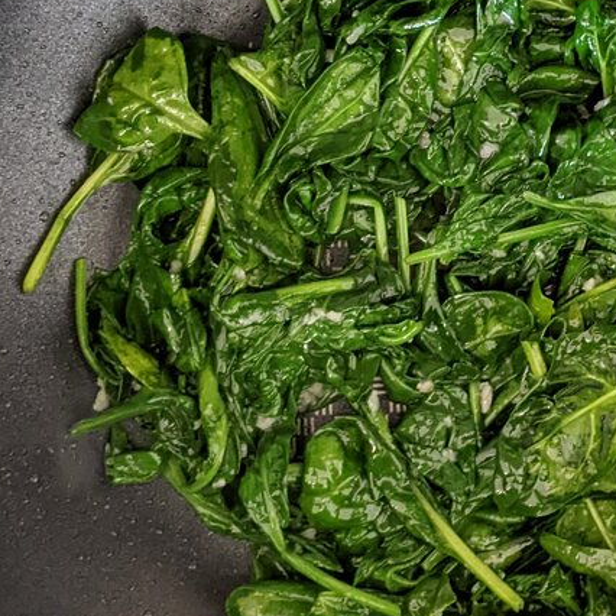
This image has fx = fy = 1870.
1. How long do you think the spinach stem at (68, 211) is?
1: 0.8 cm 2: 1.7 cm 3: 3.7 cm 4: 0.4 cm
3: 3.7 cm
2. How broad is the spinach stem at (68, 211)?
0.4 cm
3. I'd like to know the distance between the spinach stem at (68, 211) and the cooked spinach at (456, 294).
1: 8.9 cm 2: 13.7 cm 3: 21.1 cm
1: 8.9 cm
